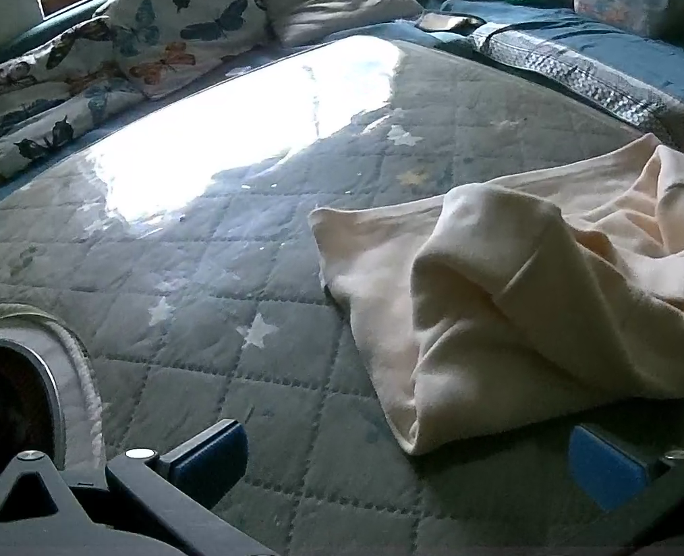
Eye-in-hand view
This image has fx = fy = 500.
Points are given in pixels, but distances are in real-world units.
As the crow flies, the point at (262, 482) to the point at (43, 224) is 34.3cm.
As the crow flies, the point at (351, 333) to the point at (497, 47) is 153.3cm.
As the crow flies, the point at (357, 342) to the point at (675, 210) is 17.5cm.
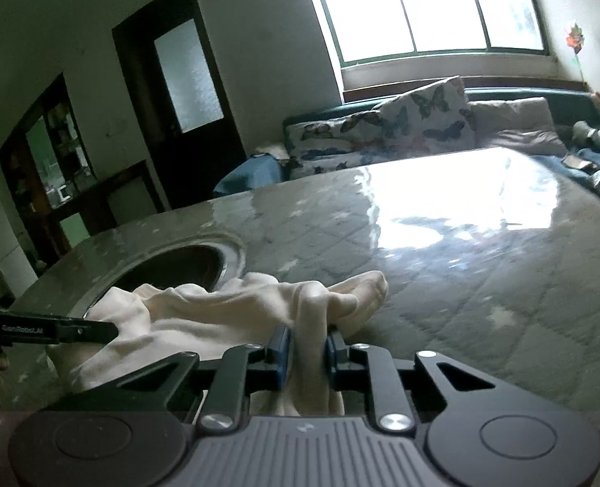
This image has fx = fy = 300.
As the crow flies, the point at (442, 113) to the point at (314, 165) is 81.9cm.
As the crow flies, the point at (500, 305) to the point at (243, 145) is 218.4cm.
As the crow flies, the point at (453, 189) to the point at (270, 169) is 132.5cm.
